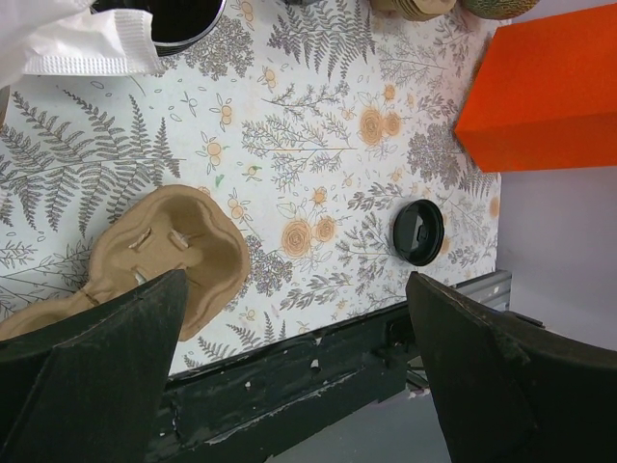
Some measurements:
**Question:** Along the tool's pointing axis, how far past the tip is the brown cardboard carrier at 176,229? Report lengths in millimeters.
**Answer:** 123 mm.

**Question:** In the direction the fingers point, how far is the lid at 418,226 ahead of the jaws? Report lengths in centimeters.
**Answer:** 26.8 cm.

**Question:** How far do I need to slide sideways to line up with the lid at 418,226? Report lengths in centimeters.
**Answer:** Right 16.5 cm.

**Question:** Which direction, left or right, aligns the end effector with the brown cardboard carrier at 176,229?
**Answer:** Left.

